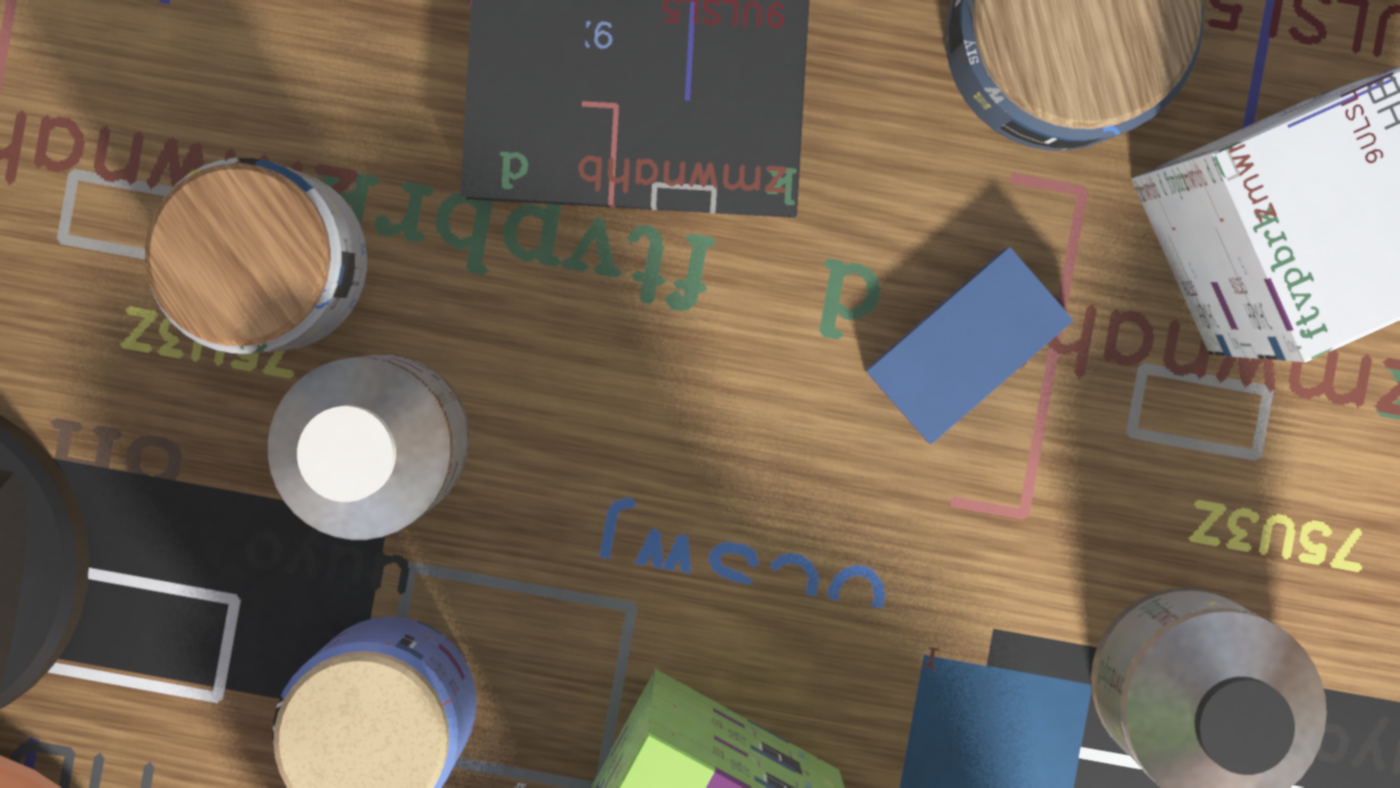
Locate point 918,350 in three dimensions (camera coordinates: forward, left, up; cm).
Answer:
(126.9, -7.6, 1.5)

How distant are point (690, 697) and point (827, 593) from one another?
0.068 meters

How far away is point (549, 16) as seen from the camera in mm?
1258

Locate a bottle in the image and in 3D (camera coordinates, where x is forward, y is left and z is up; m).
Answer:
[1208, 693], at (1.152, -0.161, -0.095)

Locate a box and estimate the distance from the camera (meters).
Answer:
[1288,225], 1.087 meters

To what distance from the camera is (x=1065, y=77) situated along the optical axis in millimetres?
1185

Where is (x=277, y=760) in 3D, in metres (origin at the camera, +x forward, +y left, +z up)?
(1.171, 0.136, -0.118)

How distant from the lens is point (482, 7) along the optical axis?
1.258 m

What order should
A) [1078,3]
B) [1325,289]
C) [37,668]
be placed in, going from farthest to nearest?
[37,668] > [1078,3] > [1325,289]

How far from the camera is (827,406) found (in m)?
1.293

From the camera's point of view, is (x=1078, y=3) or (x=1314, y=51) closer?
(x=1078, y=3)

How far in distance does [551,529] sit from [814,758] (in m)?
0.124

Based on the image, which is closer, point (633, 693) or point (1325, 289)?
point (1325, 289)

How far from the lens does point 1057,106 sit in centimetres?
118.5

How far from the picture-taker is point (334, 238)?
46.85 inches

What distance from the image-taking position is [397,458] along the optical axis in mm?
1162

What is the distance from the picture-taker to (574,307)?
129.2 centimetres

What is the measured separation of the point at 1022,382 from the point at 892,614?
0.311 ft

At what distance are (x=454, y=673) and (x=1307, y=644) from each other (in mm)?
306
